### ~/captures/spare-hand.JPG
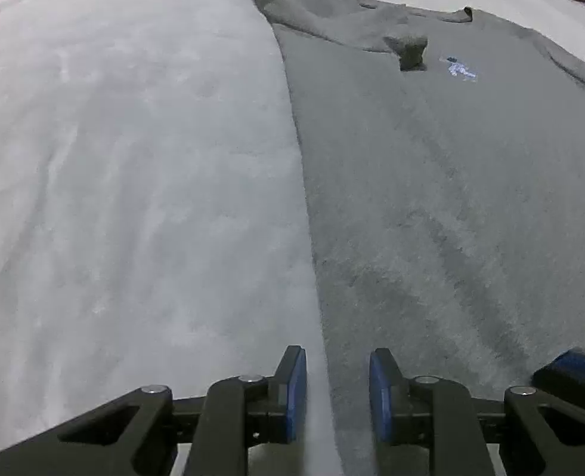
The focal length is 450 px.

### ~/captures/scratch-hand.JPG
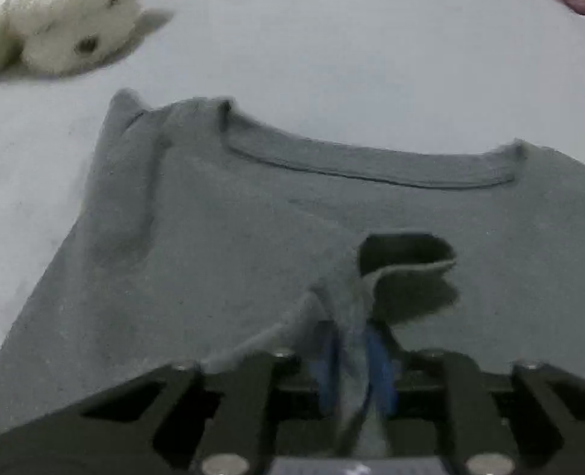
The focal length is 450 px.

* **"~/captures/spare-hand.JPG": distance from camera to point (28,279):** 0.18 metres
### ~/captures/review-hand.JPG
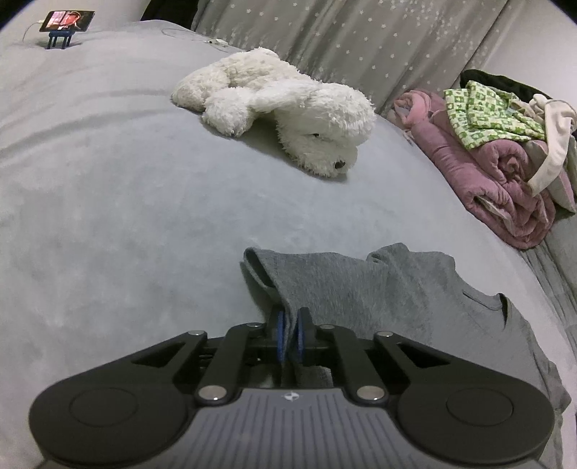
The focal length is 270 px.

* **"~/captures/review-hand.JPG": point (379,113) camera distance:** 1.99 metres
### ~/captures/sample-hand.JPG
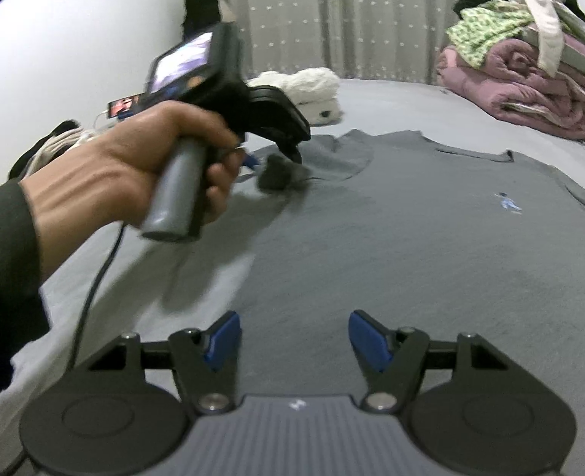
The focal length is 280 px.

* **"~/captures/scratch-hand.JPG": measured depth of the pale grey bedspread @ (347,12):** 0.42 metres
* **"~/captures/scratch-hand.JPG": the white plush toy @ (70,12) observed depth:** 0.32 metres
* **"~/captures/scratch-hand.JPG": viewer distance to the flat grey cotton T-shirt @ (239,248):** 0.19 metres
